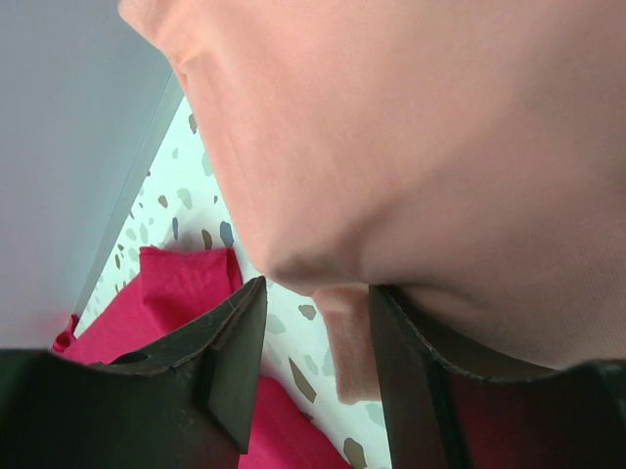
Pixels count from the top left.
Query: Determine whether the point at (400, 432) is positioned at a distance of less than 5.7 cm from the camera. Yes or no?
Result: no
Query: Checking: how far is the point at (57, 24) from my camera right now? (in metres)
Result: Approximately 0.172 m.
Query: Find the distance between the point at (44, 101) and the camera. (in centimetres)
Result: It's roughly 20.2 cm from the lens.
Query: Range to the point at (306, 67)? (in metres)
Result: It's roughly 0.124 m from the lens.
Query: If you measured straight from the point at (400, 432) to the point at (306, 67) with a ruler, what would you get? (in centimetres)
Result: Roughly 11.1 cm.
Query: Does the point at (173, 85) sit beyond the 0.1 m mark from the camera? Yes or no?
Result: yes
